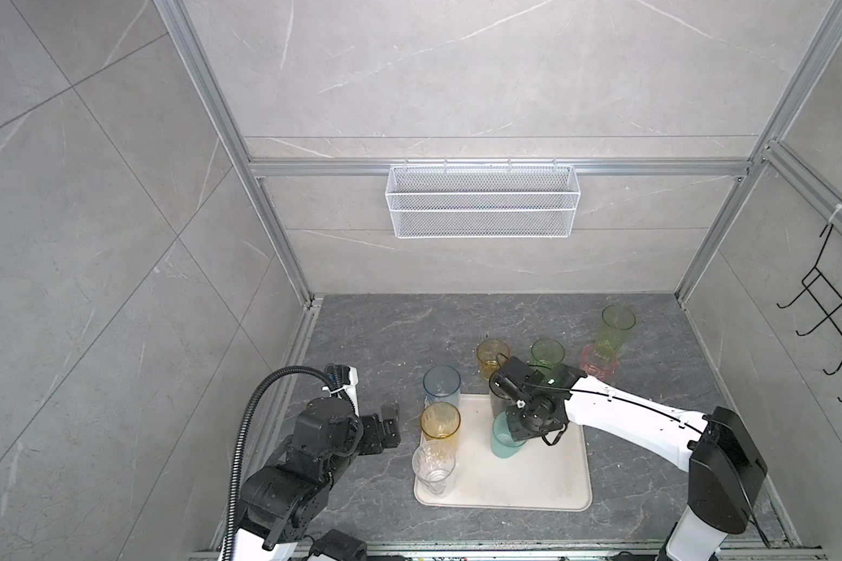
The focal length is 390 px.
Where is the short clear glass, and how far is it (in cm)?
(433, 470), 87.8 cm
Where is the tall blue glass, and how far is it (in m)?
(442, 378), 0.874 m
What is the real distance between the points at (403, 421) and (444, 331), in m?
0.301
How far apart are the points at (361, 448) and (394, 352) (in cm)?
51.9
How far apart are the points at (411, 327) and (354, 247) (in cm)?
28.1
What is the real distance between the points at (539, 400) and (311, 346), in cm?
76.8
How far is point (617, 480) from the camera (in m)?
0.876
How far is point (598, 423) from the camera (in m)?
0.565
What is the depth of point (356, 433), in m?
0.590
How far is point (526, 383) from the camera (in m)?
0.665
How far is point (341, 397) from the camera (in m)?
0.576
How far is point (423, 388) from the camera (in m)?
0.859
